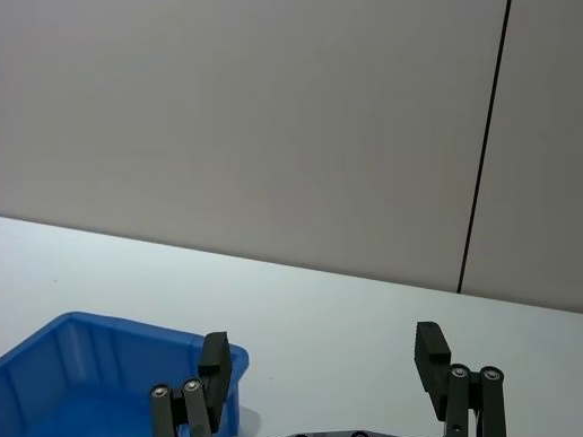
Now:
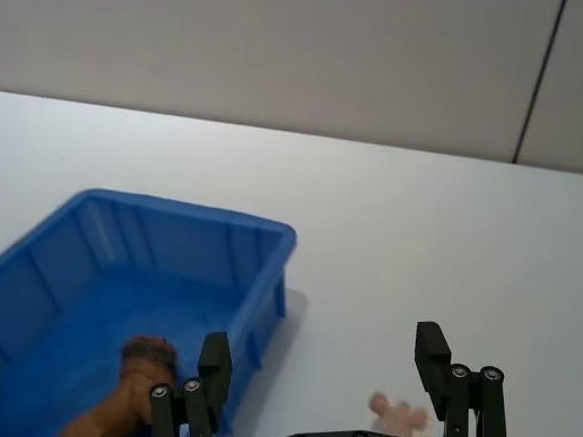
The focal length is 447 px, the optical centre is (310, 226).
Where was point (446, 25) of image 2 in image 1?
[389, 177]
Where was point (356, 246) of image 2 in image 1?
[310, 368]
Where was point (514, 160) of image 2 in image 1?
[458, 290]
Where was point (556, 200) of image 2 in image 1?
[493, 326]
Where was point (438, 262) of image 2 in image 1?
[384, 384]
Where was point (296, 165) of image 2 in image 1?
[263, 292]
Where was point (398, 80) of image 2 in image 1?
[353, 220]
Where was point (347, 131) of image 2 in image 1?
[311, 262]
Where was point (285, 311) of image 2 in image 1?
[238, 428]
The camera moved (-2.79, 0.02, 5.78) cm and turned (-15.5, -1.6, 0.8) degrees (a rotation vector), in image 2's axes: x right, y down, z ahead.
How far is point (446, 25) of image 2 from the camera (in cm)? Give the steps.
Match in image 1: (389, 177)
Lens distortion: small
Corrected for the turn = (389, 177) rotated by (15.5, 1.6, -0.8) degrees = (406, 46)
Shift in x = 406 − 446 = -40 px
Pixels from centre = 406 − 310 = 96 px
Depth = (focal length × move right − pixels from centre × move ahead) / shift = (447 × (-2.79) − 96 × 5.78) / (-40) = (-1247.13 − 554.88) / (-40) = -1802.01 / (-40) = 45.1 cm
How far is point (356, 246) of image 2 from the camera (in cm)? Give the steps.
Match in image 1: (310, 368)
Lens distortion: small
Corrected for the turn = (310, 368) rotated by (15.5, 1.6, -0.8) degrees = (323, 243)
Shift in x = 323 − 356 = -33 px
Pixels from centre = 323 − 310 = 13 px
Depth = (focal length × move right − pixels from centre × move ahead) / shift = (447 × (-2.79) − 13 × 5.78) / (-33) = (-1247.13 − 75.14) / (-33) = -1322.27 / (-33) = 40.1 cm
